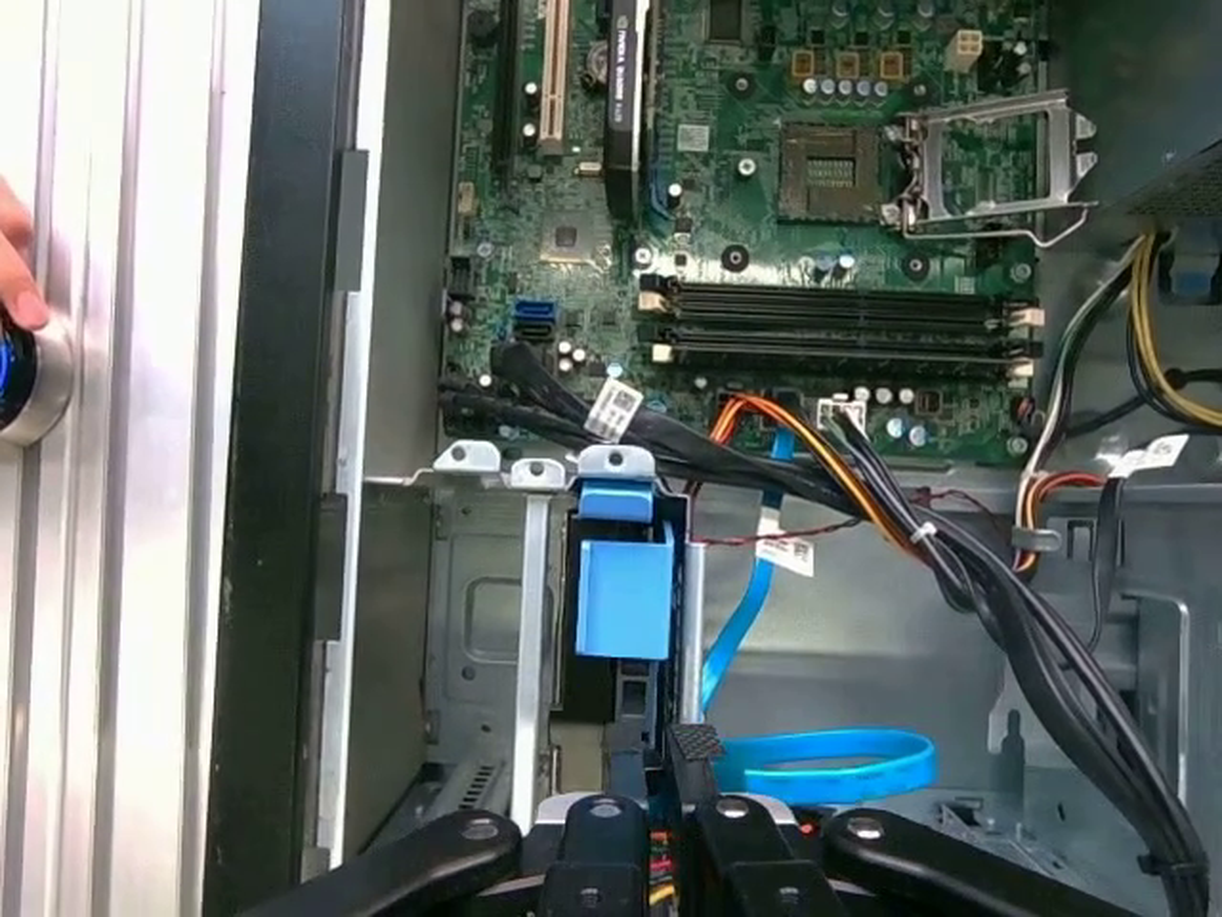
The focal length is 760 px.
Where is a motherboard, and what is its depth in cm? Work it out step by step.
Position in the image: (701, 211)
Edges: (452, 210), (1032, 233)
Apparent size = sqrt((1032 - 452)^2 + (233 - 210)^2) = 580 px
Actual size ≈ 23.2 cm
Depth = focal length * actual size / apparent size = 760 * 23.2 / 580 = 30.4 cm
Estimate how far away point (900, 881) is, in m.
0.101
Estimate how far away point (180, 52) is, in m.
0.348
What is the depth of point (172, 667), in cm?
33.6
